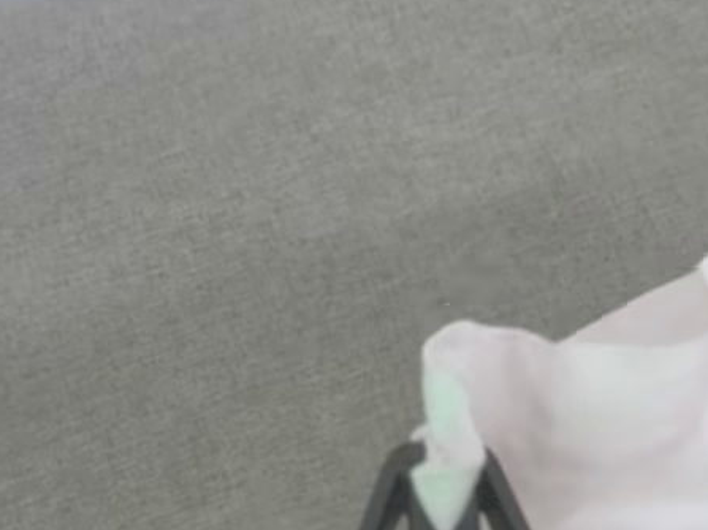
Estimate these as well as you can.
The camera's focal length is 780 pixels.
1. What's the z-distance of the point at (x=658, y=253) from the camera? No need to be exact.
Depth: 24 cm.
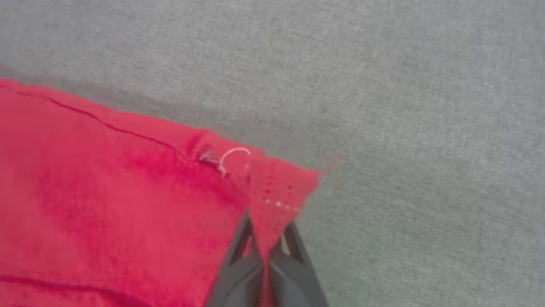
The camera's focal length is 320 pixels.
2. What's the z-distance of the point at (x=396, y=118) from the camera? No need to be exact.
Depth: 19 cm.
